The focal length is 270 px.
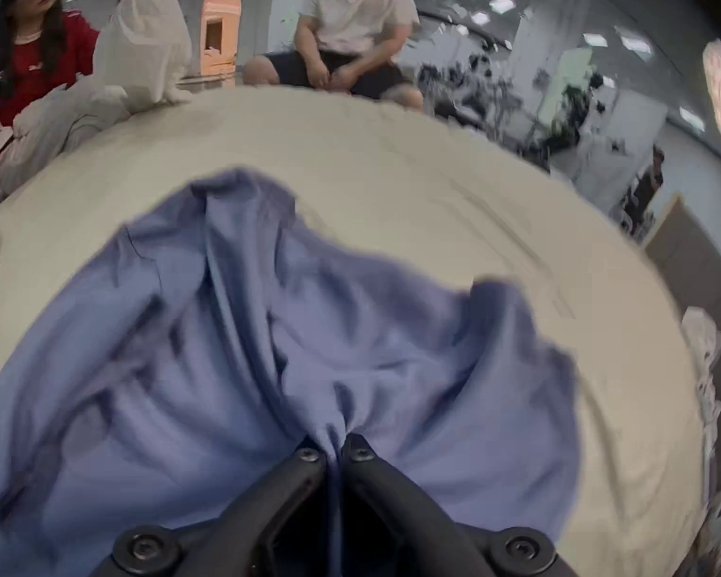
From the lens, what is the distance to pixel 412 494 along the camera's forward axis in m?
0.059

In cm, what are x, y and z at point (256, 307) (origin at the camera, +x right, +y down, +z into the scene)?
(-5.3, 0.9, 13.0)

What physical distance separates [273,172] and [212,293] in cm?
15.0

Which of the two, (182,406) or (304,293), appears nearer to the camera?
(182,406)

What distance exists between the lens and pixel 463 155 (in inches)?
17.86

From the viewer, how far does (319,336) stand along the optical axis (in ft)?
0.449

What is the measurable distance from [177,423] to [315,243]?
0.132m

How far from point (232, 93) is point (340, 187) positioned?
1.795 ft

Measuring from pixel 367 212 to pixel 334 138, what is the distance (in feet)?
0.610

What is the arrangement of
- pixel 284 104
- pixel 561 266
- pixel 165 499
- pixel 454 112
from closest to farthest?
pixel 165 499 → pixel 561 266 → pixel 284 104 → pixel 454 112

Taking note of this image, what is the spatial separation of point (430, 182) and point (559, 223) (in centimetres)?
28.8

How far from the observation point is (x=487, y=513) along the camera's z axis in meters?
0.100

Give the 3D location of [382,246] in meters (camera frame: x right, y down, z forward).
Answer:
(0.016, -0.031, 0.198)

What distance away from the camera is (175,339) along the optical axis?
0.119 m

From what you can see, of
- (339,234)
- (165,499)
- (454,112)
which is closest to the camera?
(165,499)

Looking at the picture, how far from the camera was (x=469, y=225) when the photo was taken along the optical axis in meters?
0.260

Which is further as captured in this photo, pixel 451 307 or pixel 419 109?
pixel 419 109

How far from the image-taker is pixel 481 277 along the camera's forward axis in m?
0.208

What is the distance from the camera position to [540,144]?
200.6cm

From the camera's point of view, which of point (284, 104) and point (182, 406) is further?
point (284, 104)

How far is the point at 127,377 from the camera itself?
0.098 metres

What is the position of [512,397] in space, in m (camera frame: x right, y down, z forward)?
(0.099, 0.066, 0.146)

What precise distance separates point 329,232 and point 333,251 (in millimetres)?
29
